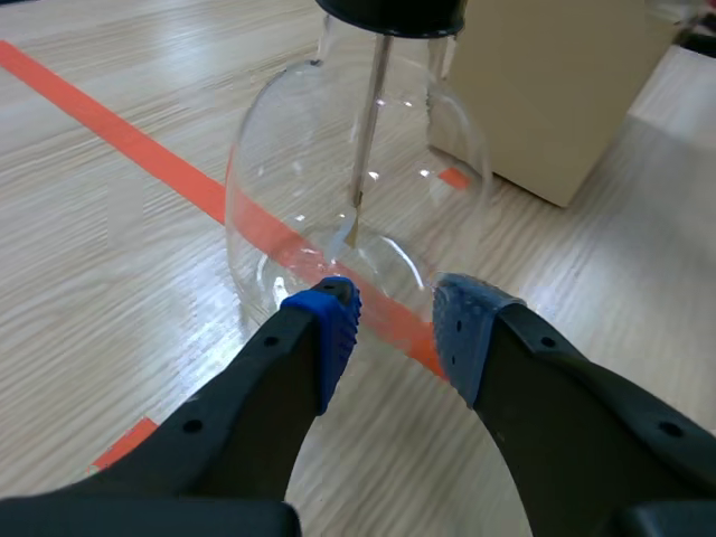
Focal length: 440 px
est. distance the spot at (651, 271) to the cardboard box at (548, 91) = 110 mm
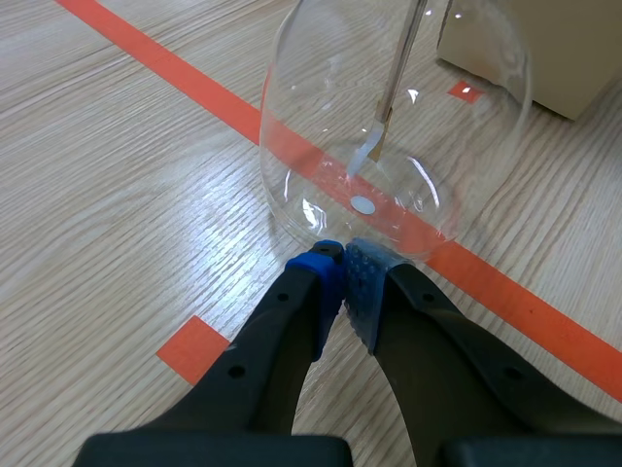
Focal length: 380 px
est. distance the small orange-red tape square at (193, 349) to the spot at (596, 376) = 155 mm
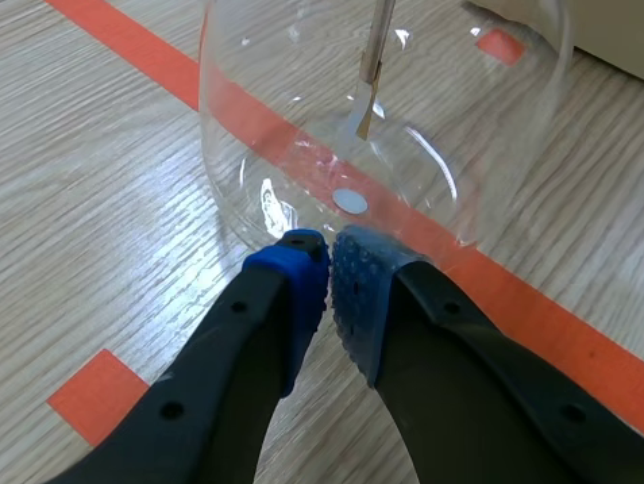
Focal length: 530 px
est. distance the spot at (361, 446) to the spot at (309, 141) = 102 mm
